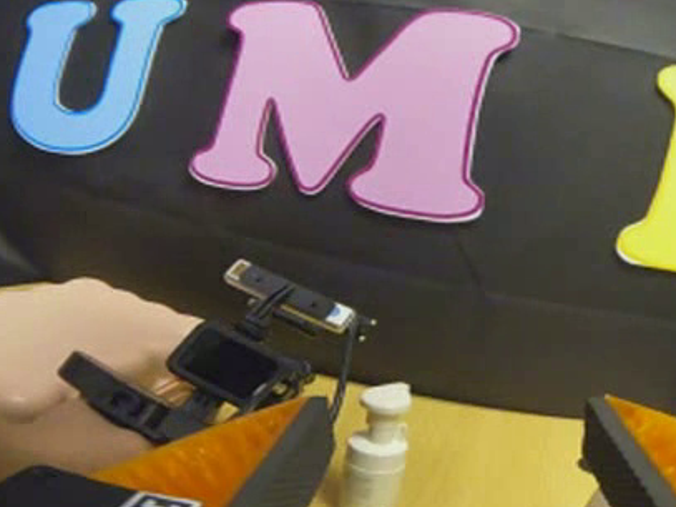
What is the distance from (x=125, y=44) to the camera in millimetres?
656

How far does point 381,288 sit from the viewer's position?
0.609m

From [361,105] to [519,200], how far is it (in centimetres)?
22.2

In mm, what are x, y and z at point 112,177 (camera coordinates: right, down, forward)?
(-363, -127, 714)

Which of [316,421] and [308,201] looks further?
[308,201]

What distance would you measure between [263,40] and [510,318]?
505 mm

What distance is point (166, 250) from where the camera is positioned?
705 mm

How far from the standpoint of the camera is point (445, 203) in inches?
22.01

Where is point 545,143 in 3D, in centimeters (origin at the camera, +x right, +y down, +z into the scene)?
(22.7, -14.0, 51.5)

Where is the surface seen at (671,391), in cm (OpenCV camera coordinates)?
(41.6, 21.1, 51.9)

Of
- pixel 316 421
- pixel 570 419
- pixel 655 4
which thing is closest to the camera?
pixel 316 421

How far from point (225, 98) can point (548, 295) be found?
0.497 meters

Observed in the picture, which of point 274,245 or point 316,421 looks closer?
point 316,421

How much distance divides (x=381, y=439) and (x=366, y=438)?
0.048 feet

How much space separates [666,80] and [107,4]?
32.03 inches

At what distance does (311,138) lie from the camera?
1.952 feet

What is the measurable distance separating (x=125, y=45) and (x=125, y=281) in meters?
0.414

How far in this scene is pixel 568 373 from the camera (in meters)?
0.558

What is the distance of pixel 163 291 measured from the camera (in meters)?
0.726

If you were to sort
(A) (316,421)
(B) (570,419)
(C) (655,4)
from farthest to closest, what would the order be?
(B) (570,419) > (C) (655,4) > (A) (316,421)

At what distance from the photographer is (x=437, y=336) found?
601mm

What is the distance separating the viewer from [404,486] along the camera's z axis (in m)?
0.455
